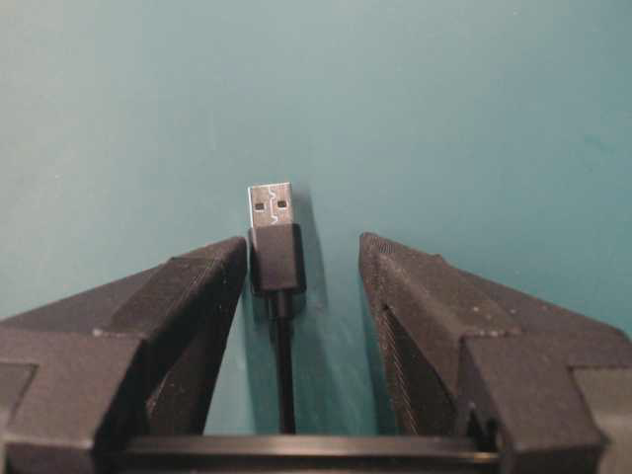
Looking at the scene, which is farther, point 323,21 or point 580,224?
point 323,21

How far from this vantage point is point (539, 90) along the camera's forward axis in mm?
164

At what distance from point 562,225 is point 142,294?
0.335 ft

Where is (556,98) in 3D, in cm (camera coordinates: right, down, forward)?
(6.2, -3.7, 16.3)

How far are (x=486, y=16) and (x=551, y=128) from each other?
0.122ft

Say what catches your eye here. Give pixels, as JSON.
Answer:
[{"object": "USB cable", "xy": [284, 379]}]

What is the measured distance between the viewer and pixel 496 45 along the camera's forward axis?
0.557 feet

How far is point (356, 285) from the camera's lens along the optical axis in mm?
152

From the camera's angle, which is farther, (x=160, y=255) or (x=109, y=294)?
(x=160, y=255)

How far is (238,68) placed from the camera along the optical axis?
17.6 centimetres

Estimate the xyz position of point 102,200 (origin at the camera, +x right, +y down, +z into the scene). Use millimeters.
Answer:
(-55, -12, 168)

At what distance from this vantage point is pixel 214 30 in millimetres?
181

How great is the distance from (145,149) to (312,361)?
0.072m

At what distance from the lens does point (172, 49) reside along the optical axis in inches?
7.10

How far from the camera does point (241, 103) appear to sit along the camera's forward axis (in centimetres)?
17.2

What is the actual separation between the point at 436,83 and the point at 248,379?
0.090m

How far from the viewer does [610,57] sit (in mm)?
165
